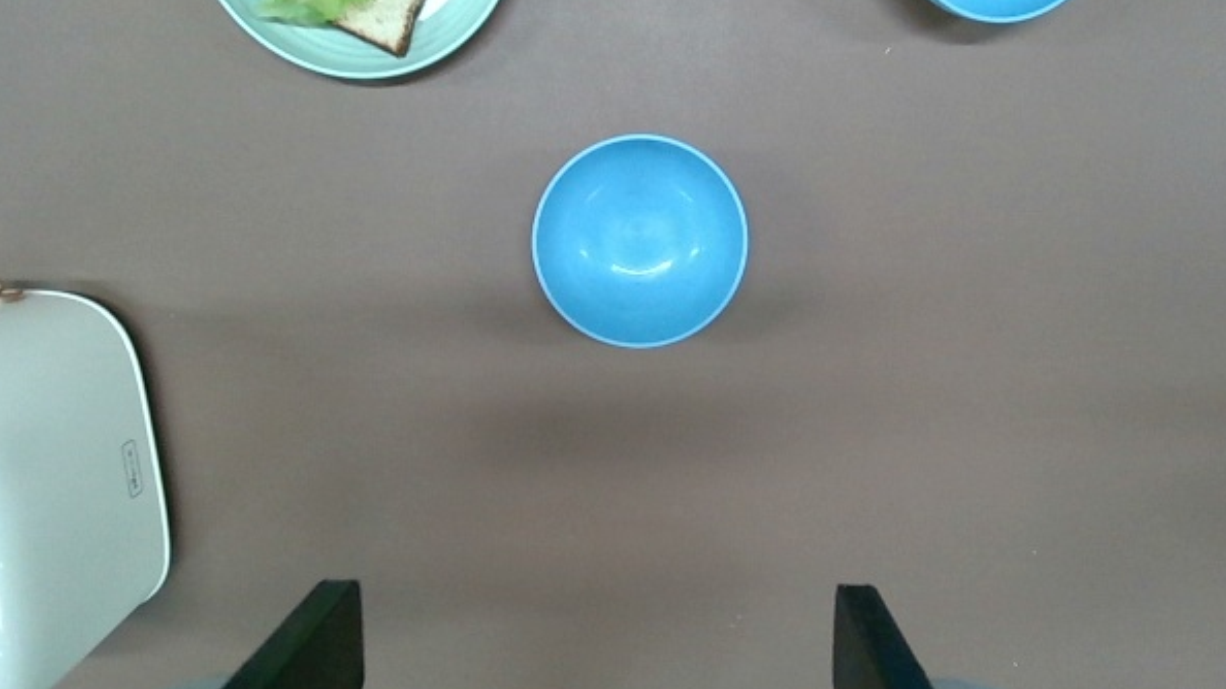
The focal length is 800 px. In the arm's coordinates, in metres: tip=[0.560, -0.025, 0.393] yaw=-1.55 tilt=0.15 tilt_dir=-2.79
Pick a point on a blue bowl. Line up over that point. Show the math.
Blue bowl: at (638, 234)
Going straight down, the gripper lands at: (609, 264)
Error right in the image ≈ 0.019 m
Error up in the image ≈ 0.020 m
Image right, in the arm's axes = (cos(yaw), sin(yaw)) = (cos(-1.55), sin(-1.55)) = (0.021, -1.000)
Image up, in the arm's axes = (-sin(yaw), cos(yaw)) = (1.000, 0.021)
Move = error right · image right + error up · image up = 0.019 · (0.021, -1.000) + 0.020 · (1.000, 0.021) = (0.020, -0.019) m
New position = tip + move = (0.560, -0.025) + (0.020, -0.019) = (0.580, -0.044) m
Length of the move = √(0.020² + (-0.019)²) = 0.028 m
Lined up before moving (within 0.02 m)? 0.028 ≥ 0.02, so no
